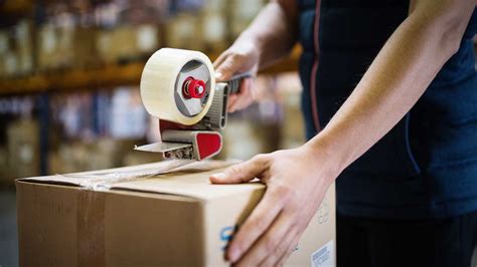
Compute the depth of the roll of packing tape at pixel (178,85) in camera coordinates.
95.3 centimeters
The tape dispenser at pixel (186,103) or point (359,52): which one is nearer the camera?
The tape dispenser at pixel (186,103)
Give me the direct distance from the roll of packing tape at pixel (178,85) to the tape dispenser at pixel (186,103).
3.0 centimeters
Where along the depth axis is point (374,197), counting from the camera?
108.8 centimeters
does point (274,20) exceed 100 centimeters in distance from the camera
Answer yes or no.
Yes
